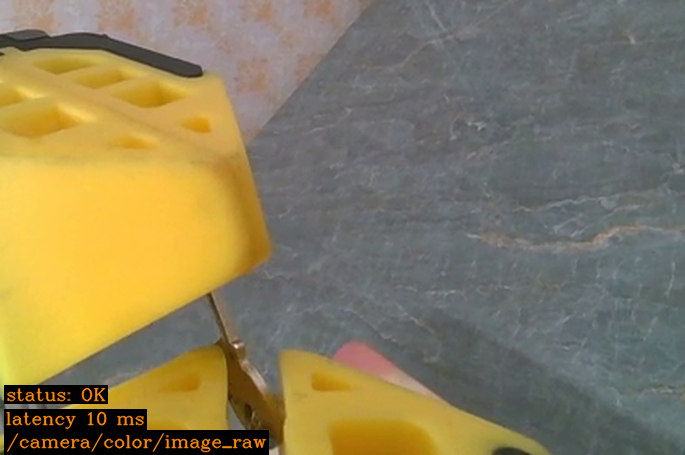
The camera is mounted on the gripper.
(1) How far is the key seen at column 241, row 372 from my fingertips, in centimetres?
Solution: 0.8 centimetres
